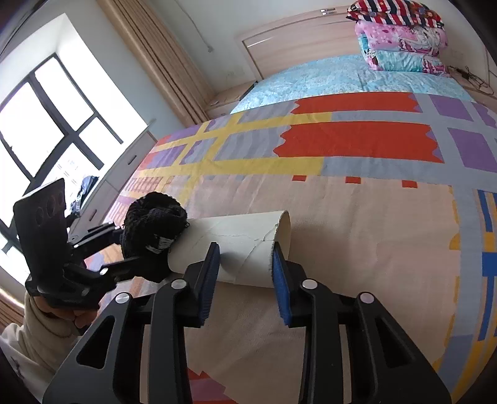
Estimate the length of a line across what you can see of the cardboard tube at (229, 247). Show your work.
Physical size ≈ 4.8 cm
Edges: (226, 282), (232, 215)
Size in the image = √((232 - 226)² + (282 - 215)²) = 67 px
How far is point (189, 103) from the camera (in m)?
1.558
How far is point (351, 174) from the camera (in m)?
0.144
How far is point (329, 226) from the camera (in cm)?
13.1
